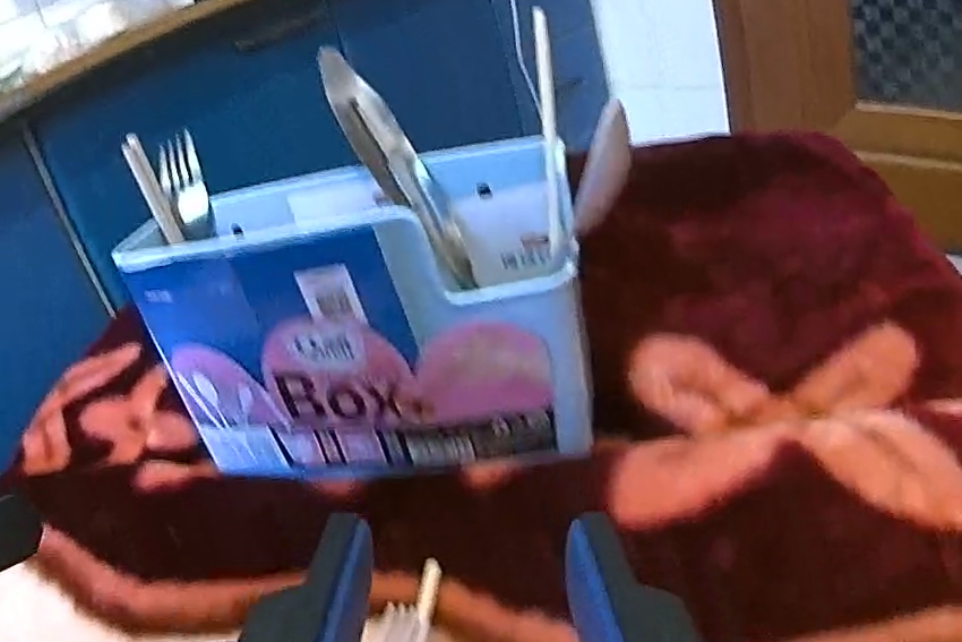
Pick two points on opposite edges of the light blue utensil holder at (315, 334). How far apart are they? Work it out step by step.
Actual size ≈ 13.4 cm
Opposite edges: (336, 170), (368, 474)
Size in the image = √((368 − 336)² + (474 − 170)²) = 306 px
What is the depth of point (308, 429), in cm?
28.9
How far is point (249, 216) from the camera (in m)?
0.31
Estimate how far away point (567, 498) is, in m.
0.26
